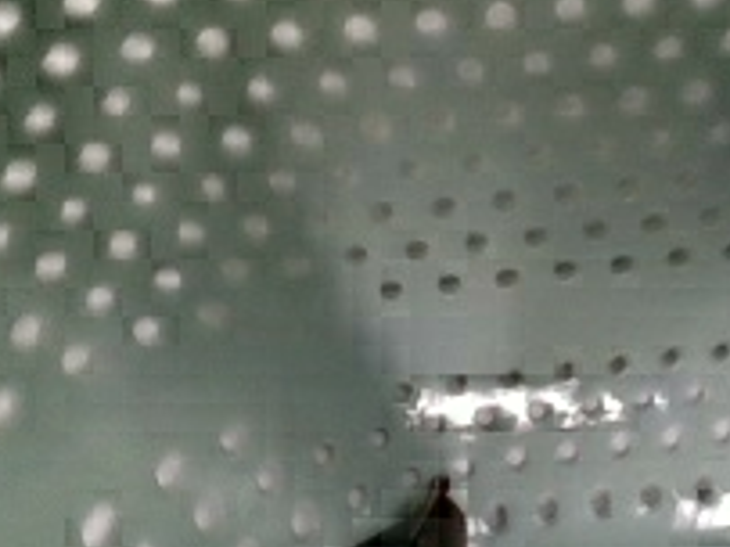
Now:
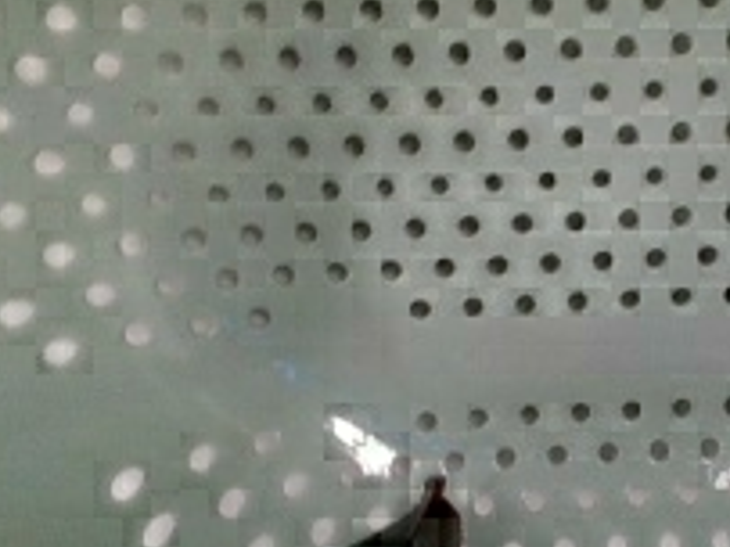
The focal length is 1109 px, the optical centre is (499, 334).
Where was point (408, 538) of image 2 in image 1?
on the gripper
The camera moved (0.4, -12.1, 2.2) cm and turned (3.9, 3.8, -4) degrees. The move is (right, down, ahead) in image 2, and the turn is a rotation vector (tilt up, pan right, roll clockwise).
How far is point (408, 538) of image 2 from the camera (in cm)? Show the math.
Match in image 1: it moves with the camera, so can't triangulate
Estimated depth ≈ 13.9 cm
